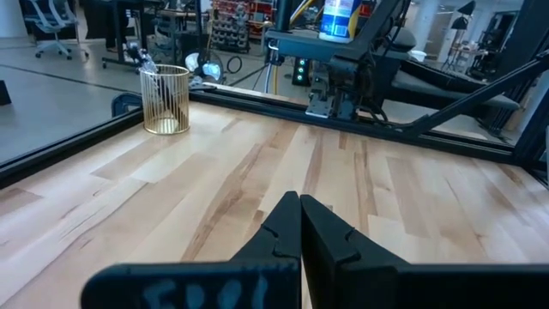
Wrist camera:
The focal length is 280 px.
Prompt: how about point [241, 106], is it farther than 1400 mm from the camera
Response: No

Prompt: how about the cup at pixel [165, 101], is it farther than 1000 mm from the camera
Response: No

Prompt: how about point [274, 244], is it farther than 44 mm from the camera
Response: Yes

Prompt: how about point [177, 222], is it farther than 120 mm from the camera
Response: Yes

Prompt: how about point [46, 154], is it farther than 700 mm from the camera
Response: No

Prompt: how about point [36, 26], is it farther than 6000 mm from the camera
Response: No

